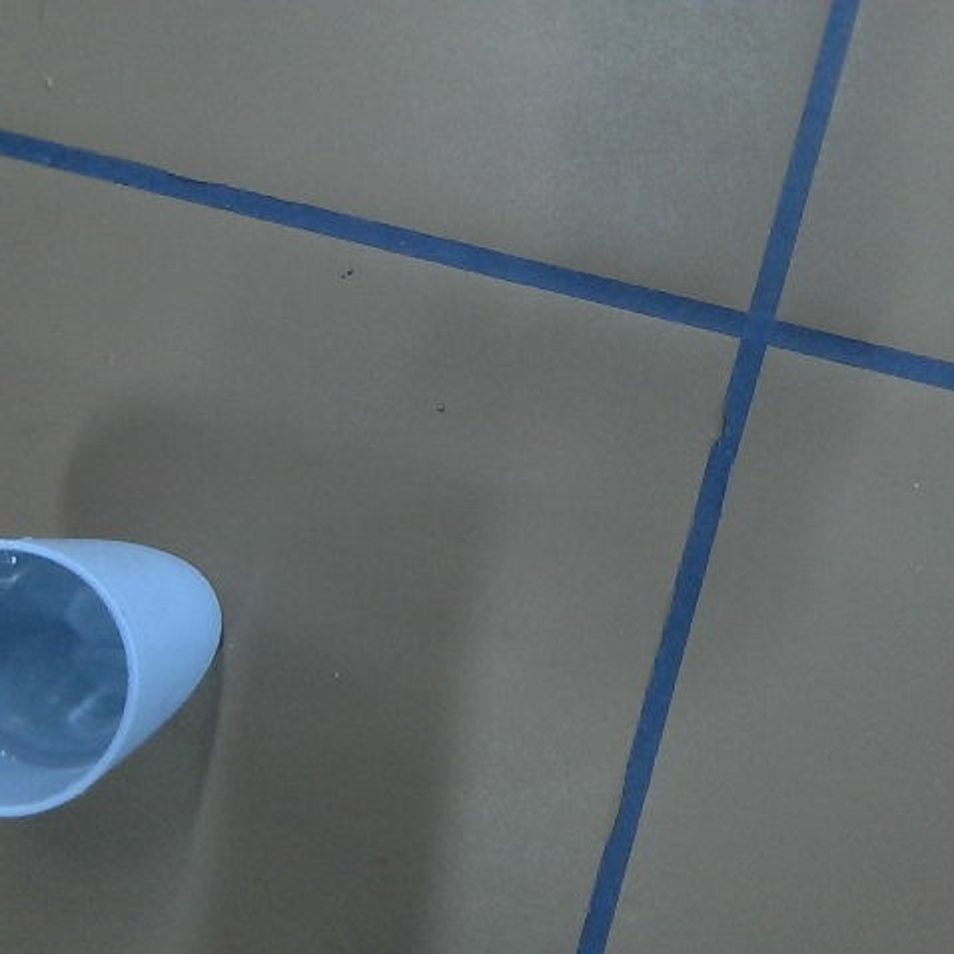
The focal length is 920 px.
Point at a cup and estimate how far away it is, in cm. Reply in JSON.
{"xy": [30, 657], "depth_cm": 33.1}
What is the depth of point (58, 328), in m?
0.367
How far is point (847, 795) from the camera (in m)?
0.352
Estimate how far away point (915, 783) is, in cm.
35.0
